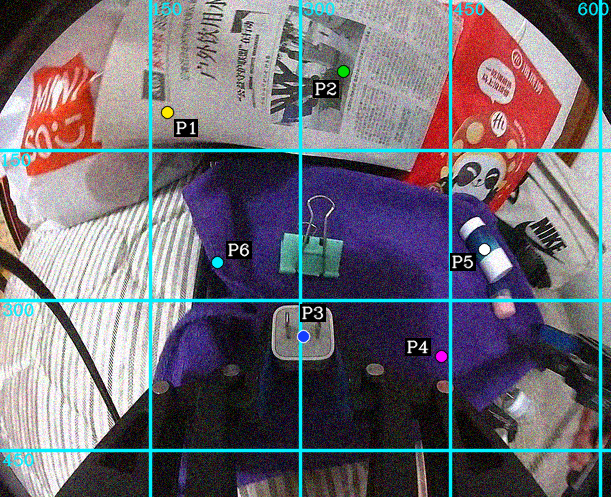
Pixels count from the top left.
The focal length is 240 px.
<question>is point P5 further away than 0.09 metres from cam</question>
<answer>yes</answer>
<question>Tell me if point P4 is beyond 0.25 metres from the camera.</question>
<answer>no</answer>
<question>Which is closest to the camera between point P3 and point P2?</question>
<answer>point P3</answer>
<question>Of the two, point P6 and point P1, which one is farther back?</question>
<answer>point P6</answer>
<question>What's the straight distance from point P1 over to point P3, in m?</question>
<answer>about 0.119 metres</answer>
